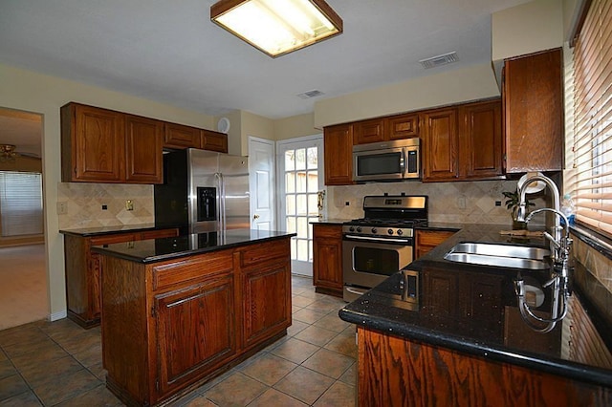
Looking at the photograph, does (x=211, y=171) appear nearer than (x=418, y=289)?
No

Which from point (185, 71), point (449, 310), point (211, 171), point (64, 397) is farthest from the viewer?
point (211, 171)

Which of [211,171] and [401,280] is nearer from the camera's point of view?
[401,280]

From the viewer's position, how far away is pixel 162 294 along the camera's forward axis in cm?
171

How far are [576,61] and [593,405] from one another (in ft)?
6.65

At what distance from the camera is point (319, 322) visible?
2979mm

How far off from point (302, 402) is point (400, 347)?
4.27ft

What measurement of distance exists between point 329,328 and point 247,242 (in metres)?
1.25

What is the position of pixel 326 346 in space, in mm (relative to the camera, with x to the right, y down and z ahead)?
(166, 1158, 2500)

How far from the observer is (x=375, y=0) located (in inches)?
79.3

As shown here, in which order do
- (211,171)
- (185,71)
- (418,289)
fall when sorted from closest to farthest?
(418,289), (185,71), (211,171)

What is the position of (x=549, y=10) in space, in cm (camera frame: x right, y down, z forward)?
(160, -127, 203)

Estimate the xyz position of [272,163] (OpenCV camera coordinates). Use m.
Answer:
(-0.54, -0.63, 4.93)

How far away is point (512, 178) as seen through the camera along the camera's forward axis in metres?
2.75

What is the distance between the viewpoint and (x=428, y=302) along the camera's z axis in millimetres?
920

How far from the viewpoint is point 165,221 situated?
389cm

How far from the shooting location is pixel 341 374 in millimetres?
2109

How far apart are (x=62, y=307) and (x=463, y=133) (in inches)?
177

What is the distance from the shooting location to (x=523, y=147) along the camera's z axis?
2.11 metres

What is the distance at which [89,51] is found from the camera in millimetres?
2625

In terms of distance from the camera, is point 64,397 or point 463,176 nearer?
point 64,397

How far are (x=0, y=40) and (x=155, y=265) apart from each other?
2407mm

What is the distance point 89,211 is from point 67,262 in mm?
574
